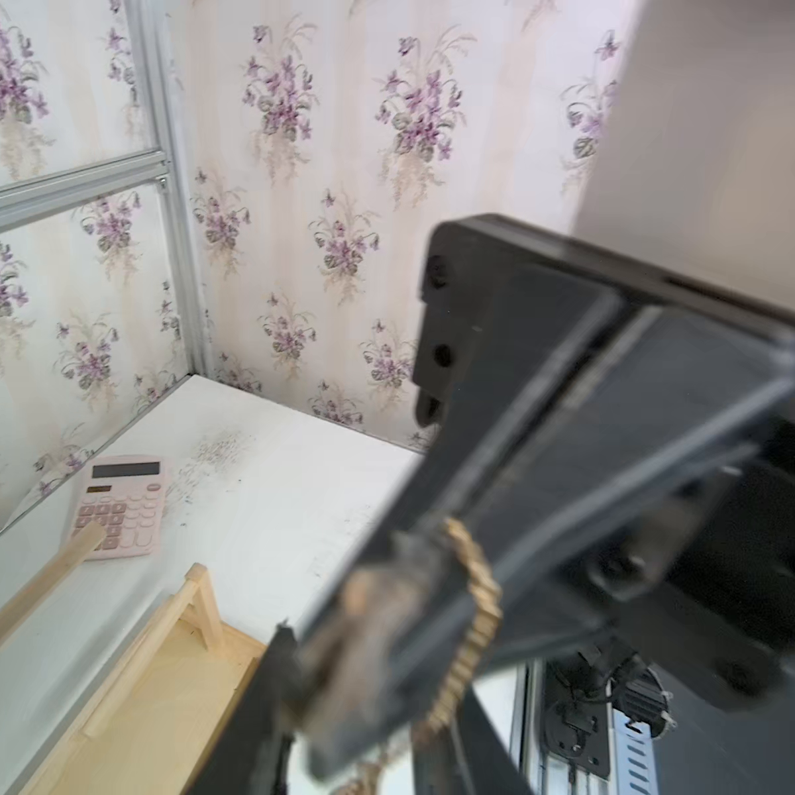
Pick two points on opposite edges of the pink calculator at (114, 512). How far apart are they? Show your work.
True size ≈ 14.5 cm
Edges: (108, 557), (123, 456)
Size in the image = sqrt((123 - 108)^2 + (557 - 456)^2) = 102 px
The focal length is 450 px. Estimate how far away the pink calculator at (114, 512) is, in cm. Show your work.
Distance from the camera = focal length * true size / size in the image = 450 * 14.5 / 102 = 64.0 cm
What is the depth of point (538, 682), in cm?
53.2
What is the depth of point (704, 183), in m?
0.084
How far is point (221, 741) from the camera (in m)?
0.065
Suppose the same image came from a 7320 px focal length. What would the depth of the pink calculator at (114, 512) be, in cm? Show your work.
Distance from the camera = focal length * true size / size in the image = 7320 * 14.5 / 102 = 1040.6 cm
